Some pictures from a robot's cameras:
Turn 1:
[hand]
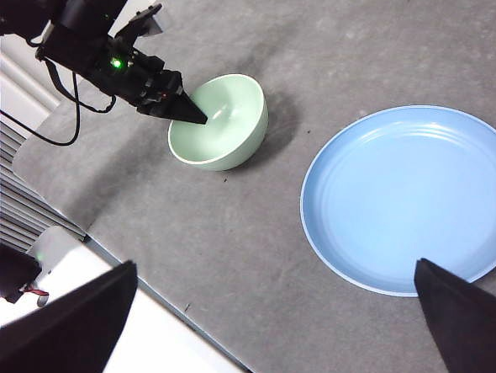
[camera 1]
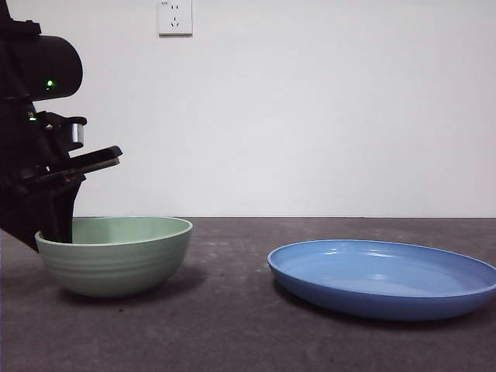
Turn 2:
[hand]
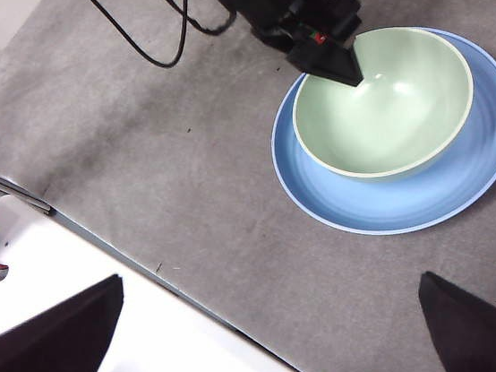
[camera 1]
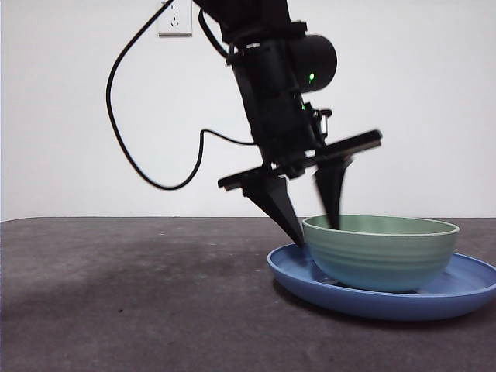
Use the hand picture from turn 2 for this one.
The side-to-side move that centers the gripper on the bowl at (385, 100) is 0.11 metres right.
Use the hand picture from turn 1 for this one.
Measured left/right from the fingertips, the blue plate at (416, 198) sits 0.14 metres right.
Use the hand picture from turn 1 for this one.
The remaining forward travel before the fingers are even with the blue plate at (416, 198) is 0.23 metres.
